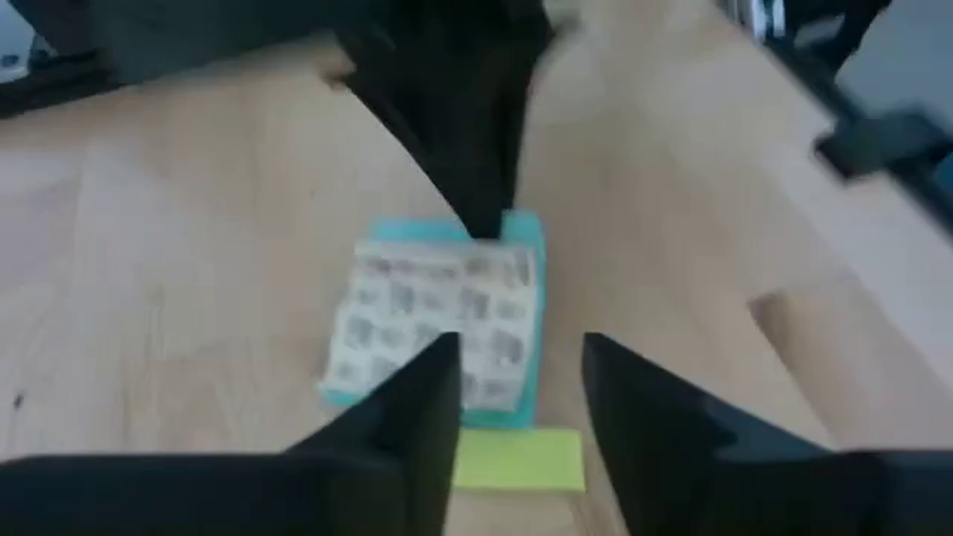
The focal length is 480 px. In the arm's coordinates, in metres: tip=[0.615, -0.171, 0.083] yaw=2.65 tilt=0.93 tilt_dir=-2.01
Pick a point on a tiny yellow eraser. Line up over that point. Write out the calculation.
Tiny yellow eraser: pixel (518, 457)
Going straight down, the gripper lands at: (525, 436)
Gap right in the picture ≈ -0.003 m
Gap up in the picture ≈ -0.007 m
Picture right, in the arm's axes = (cos(yaw), sin(yaw)) = (cos(2.65), sin(2.65)) = (-0.882, 0.472)
Picture up, in the arm's axes = (-sin(yaw), cos(yaw)) = (-0.472, -0.882)
Move = gap right × picture right + gap up × picture up = -0.003 × (-0.882, 0.472) + (-0.007) × (-0.472, -0.882) = (0.006, 0.005) m
New position = tip + move = (0.615, -0.171) + (0.006, 0.005) = (0.621, -0.166) m
Length of the move = √(0.006² + 0.005²) = 0.008 m
Already lined up (within 0.02 m)? 0.008 < 0.02, so yes
